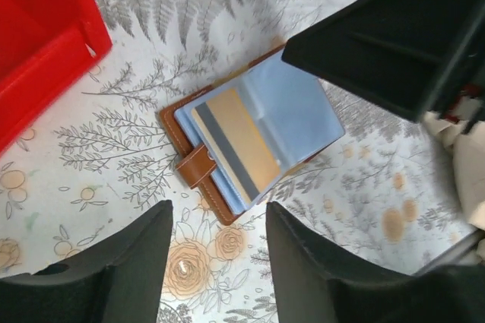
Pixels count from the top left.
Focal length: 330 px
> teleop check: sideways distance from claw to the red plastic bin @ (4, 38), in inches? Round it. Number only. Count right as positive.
-5
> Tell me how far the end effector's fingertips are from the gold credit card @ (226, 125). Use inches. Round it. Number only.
5
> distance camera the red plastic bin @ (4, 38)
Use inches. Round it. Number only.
8
